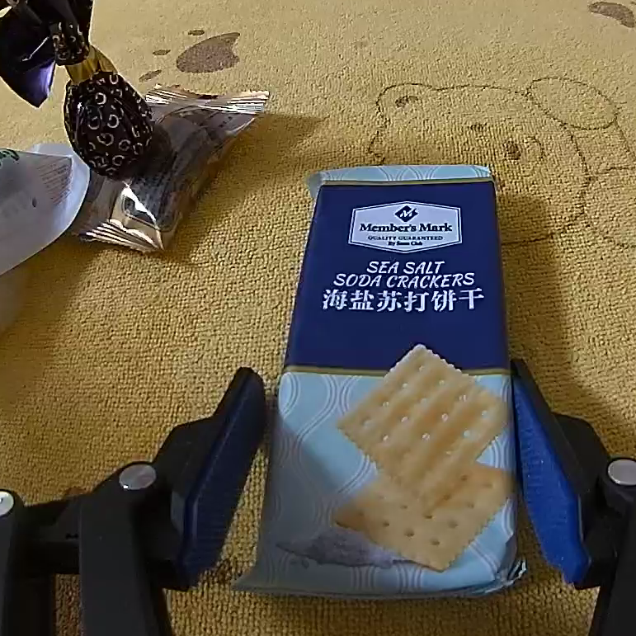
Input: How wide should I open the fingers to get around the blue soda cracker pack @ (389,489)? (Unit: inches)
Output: 2.0 in
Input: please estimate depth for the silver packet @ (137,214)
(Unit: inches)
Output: 6.1 in
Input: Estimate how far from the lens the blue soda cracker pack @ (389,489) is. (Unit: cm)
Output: 9.3 cm
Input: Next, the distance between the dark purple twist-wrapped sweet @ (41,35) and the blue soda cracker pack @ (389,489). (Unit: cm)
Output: 14.5 cm
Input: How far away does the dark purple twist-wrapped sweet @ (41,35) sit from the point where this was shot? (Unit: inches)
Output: 4.3 in
